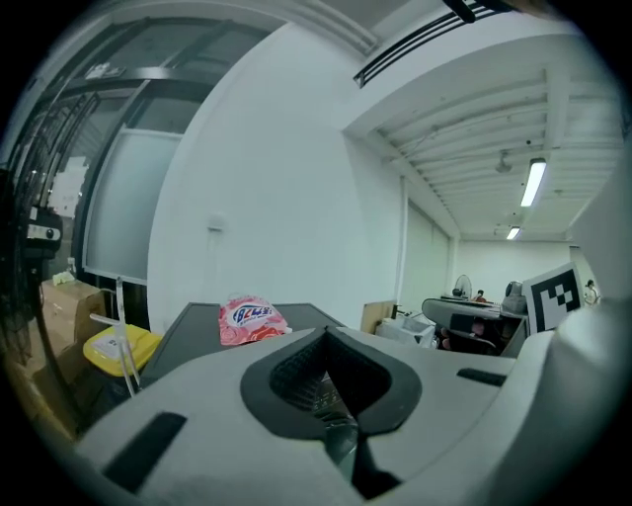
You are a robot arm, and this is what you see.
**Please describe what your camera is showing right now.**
A pink package with white lettering lies on a dark surface beyond my gripper, in a white-walled room with cardboard boxes on the left and a cluttered work area in the background on the right.

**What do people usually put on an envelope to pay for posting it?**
A postage stamp

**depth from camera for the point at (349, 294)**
1342 millimeters.

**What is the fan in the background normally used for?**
It is used to move air and keep people cool.

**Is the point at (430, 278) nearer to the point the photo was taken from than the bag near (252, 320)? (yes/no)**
No.

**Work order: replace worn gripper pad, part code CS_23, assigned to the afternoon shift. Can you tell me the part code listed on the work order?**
CS_23

